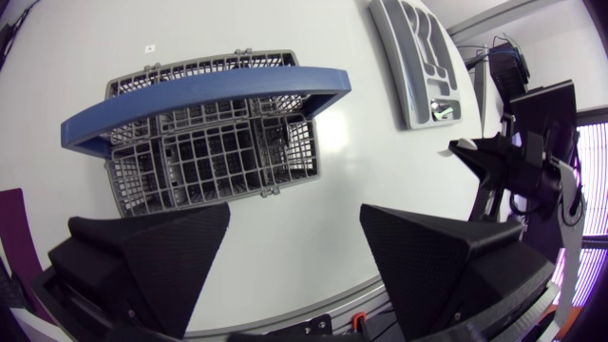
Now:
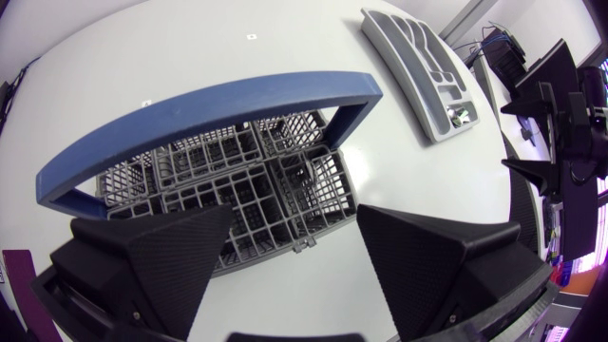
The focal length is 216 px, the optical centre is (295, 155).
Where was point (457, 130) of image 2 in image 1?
[436, 123]
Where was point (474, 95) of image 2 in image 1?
[463, 96]
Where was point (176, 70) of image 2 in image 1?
[181, 18]
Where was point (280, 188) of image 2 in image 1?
[259, 142]
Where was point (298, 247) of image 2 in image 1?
[265, 193]
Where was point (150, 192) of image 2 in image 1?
[152, 134]
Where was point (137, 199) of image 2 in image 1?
[140, 140]
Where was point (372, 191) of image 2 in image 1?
[341, 158]
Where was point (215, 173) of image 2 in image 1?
[208, 123]
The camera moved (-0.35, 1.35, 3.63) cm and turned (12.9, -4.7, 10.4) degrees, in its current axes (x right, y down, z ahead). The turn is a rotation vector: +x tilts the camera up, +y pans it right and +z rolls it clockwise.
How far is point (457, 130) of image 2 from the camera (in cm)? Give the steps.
Same point in image 1: (436, 123)
Lens distortion: too large to triangulate
Depth by eye ≈ 38.7 cm
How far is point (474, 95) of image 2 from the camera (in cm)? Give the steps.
Same point in image 1: (463, 96)
Lens distortion: too large to triangulate
Depth by eye ≈ 53.9 cm
